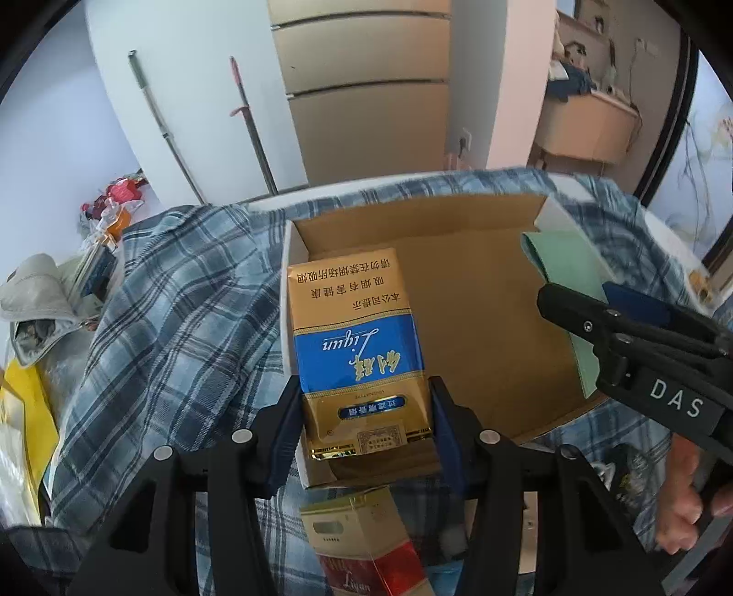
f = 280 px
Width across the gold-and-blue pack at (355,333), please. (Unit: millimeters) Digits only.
49
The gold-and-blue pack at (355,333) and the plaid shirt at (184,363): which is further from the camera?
plaid shirt
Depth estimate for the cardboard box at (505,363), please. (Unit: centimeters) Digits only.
17.2
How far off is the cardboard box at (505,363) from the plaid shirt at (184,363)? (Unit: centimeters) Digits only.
22.2
